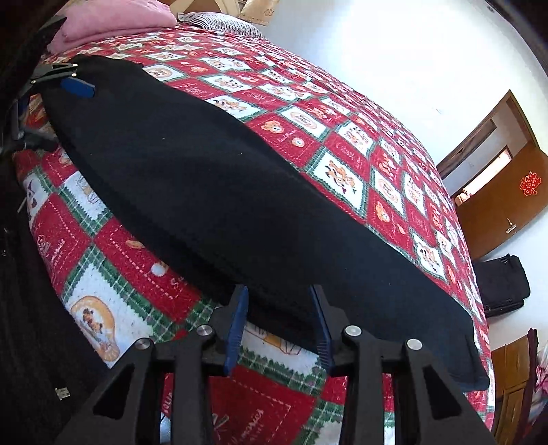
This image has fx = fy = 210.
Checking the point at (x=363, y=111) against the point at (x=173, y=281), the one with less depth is the point at (x=173, y=281).
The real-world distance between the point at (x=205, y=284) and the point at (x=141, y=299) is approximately 4.5 cm.
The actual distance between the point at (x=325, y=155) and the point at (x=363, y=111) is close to 58.5 cm.
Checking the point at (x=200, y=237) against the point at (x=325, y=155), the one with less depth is the point at (x=200, y=237).
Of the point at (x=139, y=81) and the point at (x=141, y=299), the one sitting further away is the point at (x=139, y=81).
